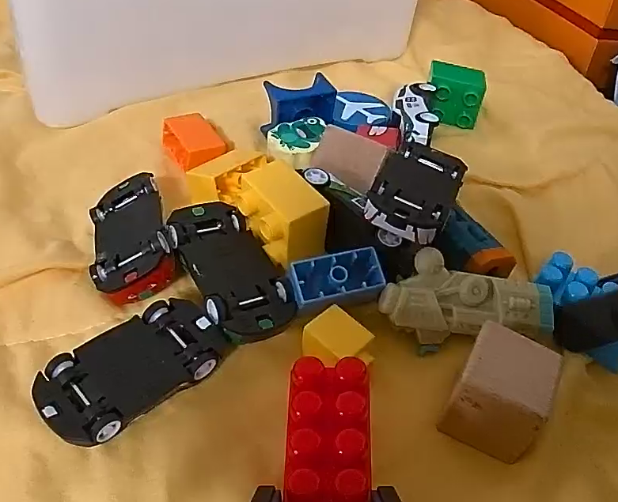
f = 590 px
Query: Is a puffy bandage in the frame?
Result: nope
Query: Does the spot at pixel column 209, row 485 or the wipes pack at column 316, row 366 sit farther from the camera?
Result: not in view
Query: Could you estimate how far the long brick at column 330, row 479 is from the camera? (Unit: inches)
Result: 5.3
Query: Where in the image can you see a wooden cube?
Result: column 504, row 392
